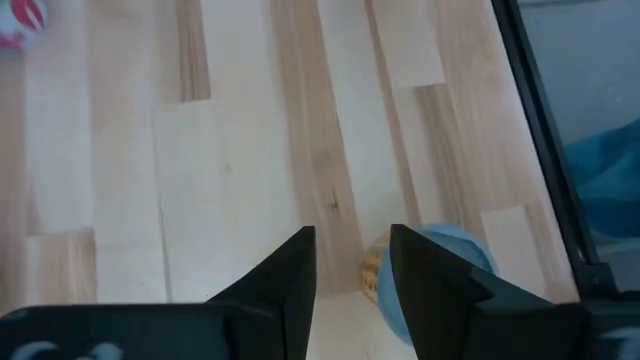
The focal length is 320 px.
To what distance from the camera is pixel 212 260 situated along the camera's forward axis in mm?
218

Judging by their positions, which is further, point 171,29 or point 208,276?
point 171,29

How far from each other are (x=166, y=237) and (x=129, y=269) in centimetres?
3.1

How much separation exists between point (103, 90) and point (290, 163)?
0.15 meters

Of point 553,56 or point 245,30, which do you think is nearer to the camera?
point 245,30

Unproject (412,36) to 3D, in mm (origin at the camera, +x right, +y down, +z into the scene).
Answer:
(72, -117, 258)

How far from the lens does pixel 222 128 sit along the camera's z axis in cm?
23.7

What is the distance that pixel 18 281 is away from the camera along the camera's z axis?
212 millimetres

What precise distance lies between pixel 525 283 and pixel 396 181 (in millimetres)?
112

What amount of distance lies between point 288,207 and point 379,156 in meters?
0.07

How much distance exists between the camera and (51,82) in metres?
0.24

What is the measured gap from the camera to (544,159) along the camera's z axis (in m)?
0.24

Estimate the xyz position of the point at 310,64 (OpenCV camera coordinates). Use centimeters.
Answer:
(-1.0, -9.2, 25.0)

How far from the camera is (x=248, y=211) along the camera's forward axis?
0.740ft

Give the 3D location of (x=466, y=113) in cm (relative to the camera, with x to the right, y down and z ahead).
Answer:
(10.9, -5.3, 24.5)

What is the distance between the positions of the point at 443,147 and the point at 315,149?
0.10 meters

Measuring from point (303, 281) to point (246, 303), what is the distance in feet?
0.06

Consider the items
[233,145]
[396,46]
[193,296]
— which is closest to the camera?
[193,296]

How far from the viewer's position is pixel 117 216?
0.22 metres

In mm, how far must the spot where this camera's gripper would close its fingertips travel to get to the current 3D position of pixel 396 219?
125

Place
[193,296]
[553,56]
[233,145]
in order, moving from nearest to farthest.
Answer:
[193,296] → [233,145] → [553,56]

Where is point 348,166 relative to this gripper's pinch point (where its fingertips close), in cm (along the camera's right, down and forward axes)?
(0.8, -3.1, 12.5)

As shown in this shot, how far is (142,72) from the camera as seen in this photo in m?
0.24

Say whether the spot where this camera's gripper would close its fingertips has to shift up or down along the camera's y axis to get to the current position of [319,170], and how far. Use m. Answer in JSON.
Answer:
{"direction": "up", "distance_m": 0.028}

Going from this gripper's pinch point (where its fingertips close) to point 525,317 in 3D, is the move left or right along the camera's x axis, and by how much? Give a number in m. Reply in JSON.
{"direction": "right", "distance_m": 0.018}

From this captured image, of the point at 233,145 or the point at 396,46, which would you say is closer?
the point at 233,145

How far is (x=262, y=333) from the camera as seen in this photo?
0.149ft
